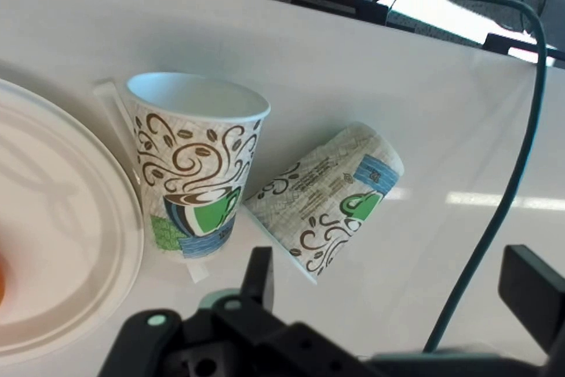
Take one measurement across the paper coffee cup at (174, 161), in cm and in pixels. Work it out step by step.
Physical size ≈ 11.3 cm
Opposite edges: (153, 232), (201, 77)
Size in the image = √((201 - 153)² + (232 - 77)²) = 162 px
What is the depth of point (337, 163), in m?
0.311
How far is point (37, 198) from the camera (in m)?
0.302
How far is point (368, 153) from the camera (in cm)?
31.2
